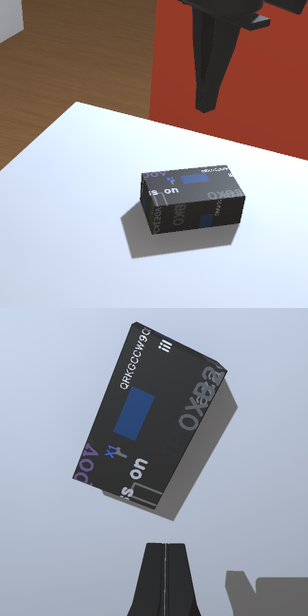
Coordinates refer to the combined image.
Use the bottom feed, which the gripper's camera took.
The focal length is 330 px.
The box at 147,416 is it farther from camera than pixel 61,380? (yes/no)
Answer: no
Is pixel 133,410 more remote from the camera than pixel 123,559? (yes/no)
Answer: no
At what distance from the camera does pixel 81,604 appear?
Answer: 0.302 meters
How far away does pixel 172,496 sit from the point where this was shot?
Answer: 0.251 meters
